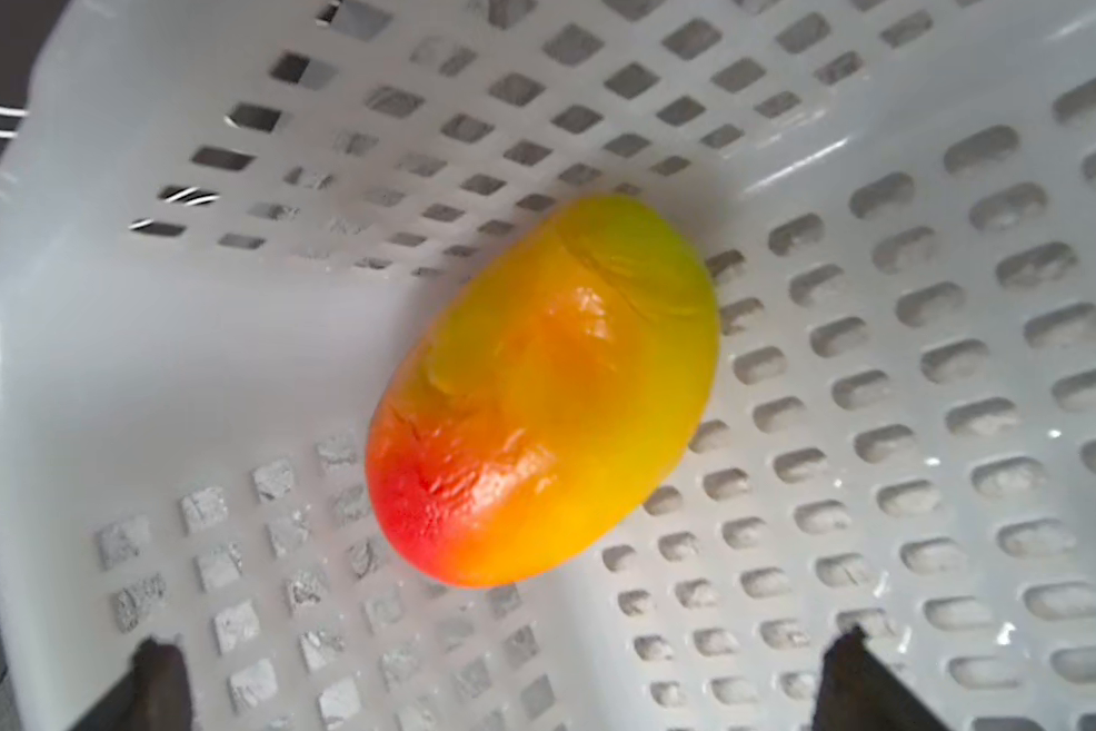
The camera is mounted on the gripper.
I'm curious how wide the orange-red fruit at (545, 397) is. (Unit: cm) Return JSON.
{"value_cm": 4.6}

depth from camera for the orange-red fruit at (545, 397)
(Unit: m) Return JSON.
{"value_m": 0.121}

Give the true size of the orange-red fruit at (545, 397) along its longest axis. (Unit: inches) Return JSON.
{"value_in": 2.9}

